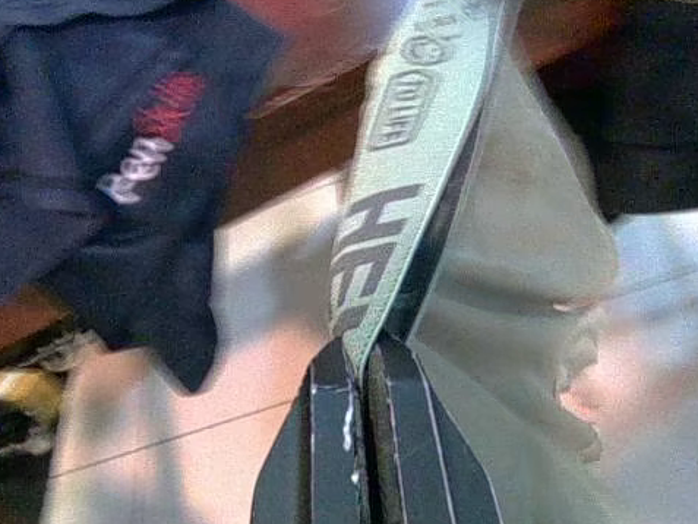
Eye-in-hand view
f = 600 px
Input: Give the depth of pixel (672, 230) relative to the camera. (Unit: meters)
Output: 0.988 meters
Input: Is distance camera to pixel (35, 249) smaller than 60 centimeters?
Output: Yes
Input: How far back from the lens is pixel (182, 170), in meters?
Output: 0.308 meters
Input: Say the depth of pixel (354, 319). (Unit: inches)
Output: 4.2 inches
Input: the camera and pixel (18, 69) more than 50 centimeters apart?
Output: No
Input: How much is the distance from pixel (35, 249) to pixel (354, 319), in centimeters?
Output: 25.7 centimeters
